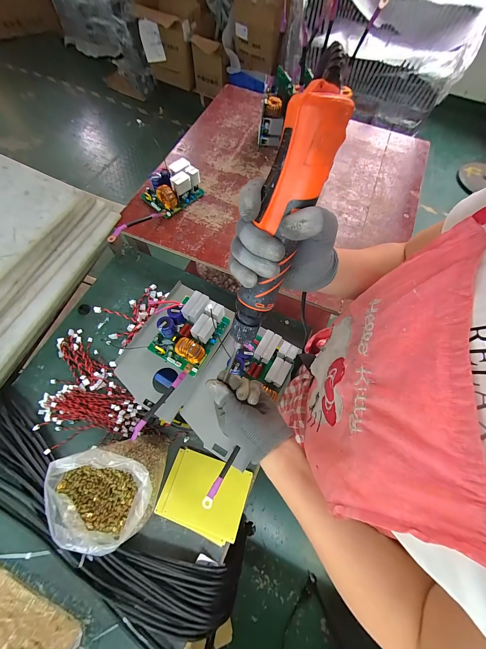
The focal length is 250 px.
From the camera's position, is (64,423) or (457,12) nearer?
(64,423)

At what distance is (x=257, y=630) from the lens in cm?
96.6

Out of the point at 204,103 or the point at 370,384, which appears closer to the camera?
the point at 370,384

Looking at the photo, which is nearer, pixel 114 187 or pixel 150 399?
pixel 150 399

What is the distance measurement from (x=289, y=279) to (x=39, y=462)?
0.634 metres

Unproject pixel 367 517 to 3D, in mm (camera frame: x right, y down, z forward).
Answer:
(94, 146, 190)

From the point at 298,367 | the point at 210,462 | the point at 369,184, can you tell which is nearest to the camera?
the point at 298,367

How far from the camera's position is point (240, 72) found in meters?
1.905

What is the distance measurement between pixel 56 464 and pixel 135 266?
50.8 cm

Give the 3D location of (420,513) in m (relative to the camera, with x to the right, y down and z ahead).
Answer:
(0.116, 0.123, 0.163)

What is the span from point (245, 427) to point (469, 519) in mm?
210

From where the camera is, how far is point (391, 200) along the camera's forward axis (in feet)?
2.621

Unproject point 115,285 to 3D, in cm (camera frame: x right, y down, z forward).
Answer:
(-35.9, -10.9, 70.6)

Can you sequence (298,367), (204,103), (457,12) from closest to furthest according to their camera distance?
(298,367) < (457,12) < (204,103)

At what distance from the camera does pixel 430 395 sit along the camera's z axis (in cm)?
17.9

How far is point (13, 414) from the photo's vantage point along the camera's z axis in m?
0.553

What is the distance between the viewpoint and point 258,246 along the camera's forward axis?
0.699 feet

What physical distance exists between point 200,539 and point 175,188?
830 mm

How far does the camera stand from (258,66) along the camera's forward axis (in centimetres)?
193.8

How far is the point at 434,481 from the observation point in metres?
0.162

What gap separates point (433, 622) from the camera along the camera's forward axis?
0.215m

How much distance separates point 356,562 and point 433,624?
6.4cm

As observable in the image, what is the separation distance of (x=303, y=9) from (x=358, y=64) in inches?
16.86
